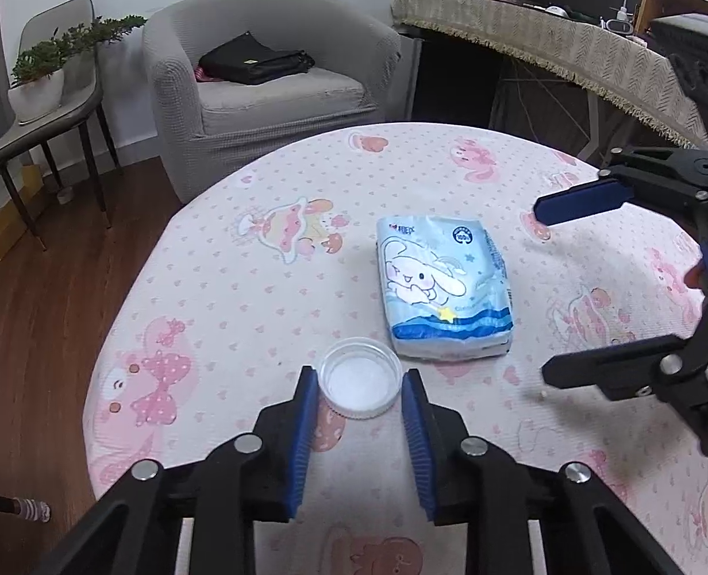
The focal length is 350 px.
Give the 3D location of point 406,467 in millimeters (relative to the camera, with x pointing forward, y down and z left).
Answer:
(111, 62, -18)

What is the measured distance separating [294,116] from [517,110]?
1077 mm

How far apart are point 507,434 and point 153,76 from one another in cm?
86.7

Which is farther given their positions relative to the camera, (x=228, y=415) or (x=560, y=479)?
(x=228, y=415)

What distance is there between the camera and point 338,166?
0.24 m

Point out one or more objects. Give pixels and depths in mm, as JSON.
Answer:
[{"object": "pink-patterned tablecloth", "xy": [259, 311], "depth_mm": 152}, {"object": "pack", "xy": [443, 288], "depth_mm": 149}, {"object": "white round lid", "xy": [361, 385], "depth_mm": 129}, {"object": "grey armchair", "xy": [295, 103], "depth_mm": 826}]

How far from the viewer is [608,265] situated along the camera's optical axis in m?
0.19

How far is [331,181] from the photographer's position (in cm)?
22.7

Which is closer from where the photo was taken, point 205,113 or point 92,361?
point 92,361

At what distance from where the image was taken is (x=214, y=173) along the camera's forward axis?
86.4cm

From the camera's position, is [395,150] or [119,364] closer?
[119,364]

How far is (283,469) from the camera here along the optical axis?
74mm

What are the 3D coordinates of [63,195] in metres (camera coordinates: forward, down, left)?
(1.065, -0.383, 1.212)

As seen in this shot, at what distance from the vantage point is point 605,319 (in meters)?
0.16

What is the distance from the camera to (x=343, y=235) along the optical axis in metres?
0.19

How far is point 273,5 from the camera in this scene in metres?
0.96

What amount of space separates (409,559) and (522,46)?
3.855ft

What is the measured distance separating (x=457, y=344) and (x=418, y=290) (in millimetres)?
29
